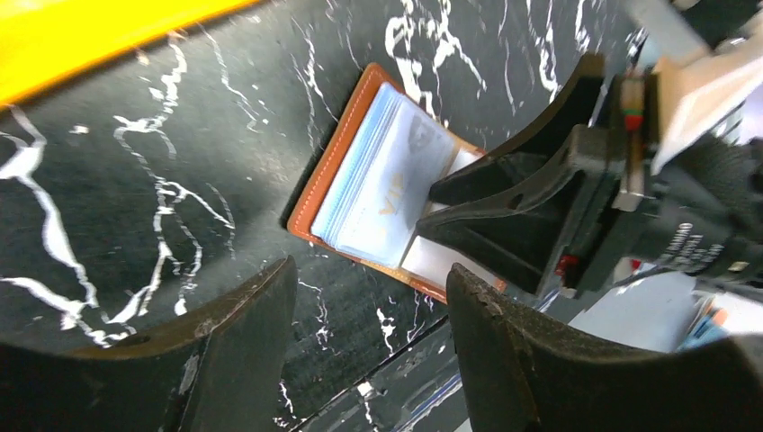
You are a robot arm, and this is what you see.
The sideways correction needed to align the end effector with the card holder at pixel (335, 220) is 2.0 cm left.
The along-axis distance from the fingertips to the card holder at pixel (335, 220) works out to 5.6 cm.
